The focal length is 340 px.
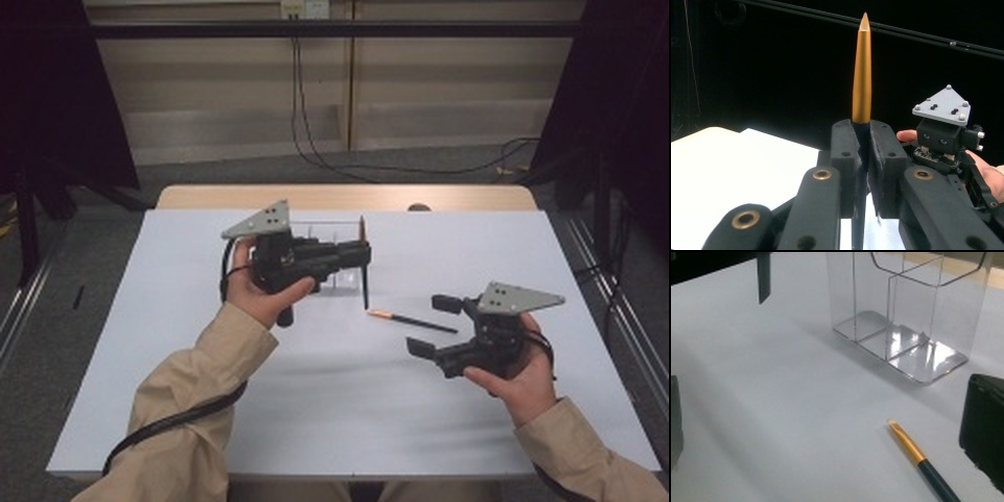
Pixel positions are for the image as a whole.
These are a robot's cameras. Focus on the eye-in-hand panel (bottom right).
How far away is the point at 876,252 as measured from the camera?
0.972 feet

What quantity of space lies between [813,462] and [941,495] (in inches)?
3.10

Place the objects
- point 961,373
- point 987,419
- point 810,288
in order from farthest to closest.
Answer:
point 810,288 → point 961,373 → point 987,419

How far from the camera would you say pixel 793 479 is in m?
0.214

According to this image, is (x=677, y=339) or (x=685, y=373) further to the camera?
(x=677, y=339)

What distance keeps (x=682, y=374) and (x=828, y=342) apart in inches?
5.80

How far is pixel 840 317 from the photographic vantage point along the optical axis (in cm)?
33.4

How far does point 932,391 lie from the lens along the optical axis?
0.275 meters

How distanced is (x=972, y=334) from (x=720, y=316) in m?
0.278

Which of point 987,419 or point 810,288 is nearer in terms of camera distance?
point 987,419

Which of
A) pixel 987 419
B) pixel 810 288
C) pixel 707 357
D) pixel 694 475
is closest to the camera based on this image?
pixel 987 419

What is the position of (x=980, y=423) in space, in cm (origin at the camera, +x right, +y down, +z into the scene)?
(3.7, 1.2, 9.4)

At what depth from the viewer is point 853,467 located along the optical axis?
22.1 cm

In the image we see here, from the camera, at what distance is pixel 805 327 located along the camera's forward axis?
14.33 inches

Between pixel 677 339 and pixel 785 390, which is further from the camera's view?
pixel 677 339

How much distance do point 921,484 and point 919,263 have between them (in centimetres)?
18.4

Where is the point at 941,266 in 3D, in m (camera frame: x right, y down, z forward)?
(0.082, -0.089, 0.281)

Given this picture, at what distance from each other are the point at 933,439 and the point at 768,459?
0.368 feet

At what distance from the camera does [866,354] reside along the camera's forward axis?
31.9cm

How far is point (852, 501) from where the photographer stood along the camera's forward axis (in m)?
0.202

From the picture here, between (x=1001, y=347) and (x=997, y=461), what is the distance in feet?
0.836

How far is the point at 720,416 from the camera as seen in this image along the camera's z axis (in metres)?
0.261

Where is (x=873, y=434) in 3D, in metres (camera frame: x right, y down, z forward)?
(0.024, 0.040, 0.241)
